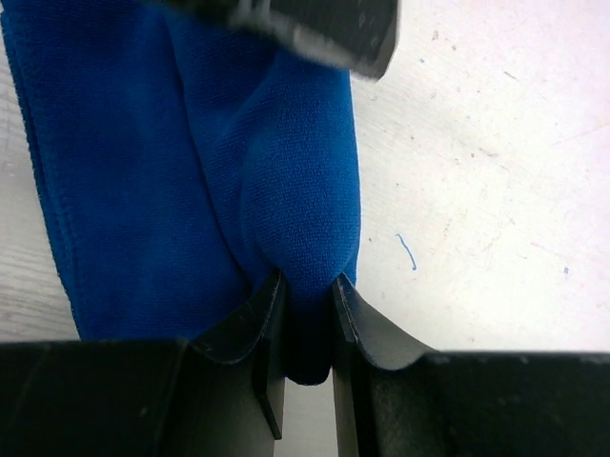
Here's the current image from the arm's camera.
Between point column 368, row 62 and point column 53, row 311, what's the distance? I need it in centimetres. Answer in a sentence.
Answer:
The direct distance between point column 368, row 62 and point column 53, row 311 works out to 15.6 centimetres.
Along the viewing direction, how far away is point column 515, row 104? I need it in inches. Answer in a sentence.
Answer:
From where the picture was taken, point column 515, row 104 is about 9.9 inches away.
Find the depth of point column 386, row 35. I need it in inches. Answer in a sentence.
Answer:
The range from the camera to point column 386, row 35 is 4.1 inches.
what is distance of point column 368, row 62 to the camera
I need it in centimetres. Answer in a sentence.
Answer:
The z-distance from the camera to point column 368, row 62 is 10.2 centimetres.
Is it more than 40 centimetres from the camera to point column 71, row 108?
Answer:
No.
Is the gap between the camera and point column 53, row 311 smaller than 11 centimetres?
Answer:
No.
